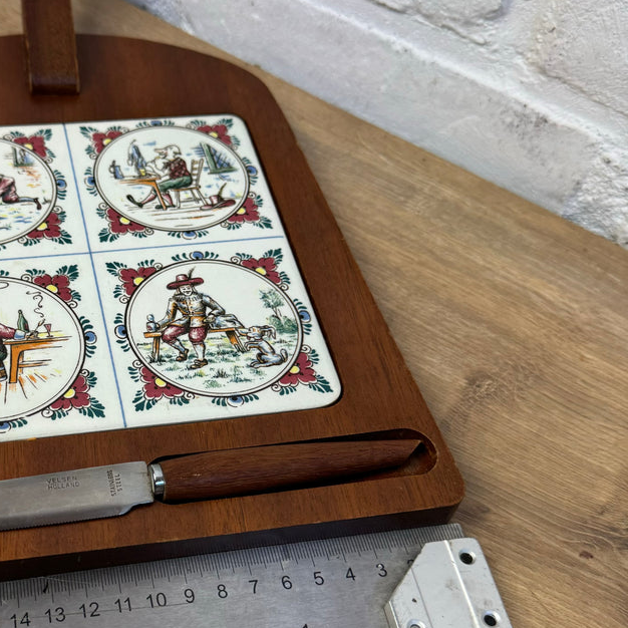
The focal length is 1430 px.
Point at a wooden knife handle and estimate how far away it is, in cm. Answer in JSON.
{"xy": [279, 467], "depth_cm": 46.5}
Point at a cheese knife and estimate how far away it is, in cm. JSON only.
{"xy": [96, 490], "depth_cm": 45.5}
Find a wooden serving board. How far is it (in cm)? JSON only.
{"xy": [72, 432], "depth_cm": 47.3}
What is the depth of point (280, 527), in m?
0.461
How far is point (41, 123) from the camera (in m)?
0.587
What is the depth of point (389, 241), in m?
0.586
